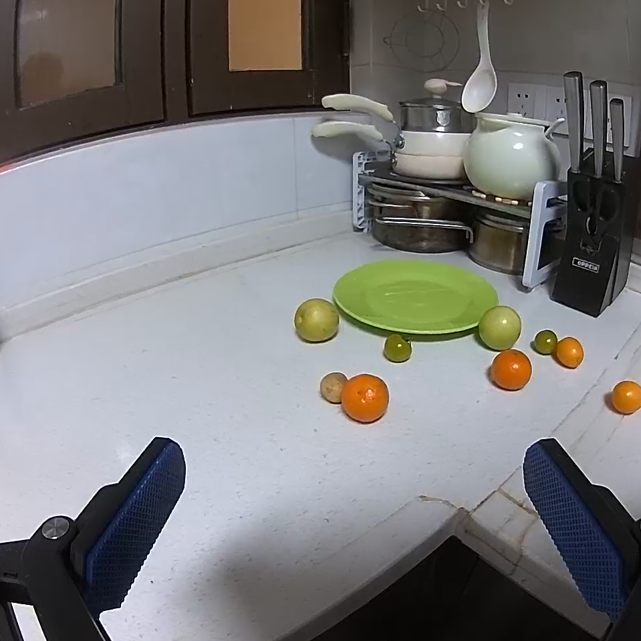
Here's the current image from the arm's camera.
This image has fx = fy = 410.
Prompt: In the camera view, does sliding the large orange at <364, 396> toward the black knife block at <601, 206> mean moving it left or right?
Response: right

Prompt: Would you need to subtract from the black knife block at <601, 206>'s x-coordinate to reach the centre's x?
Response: yes

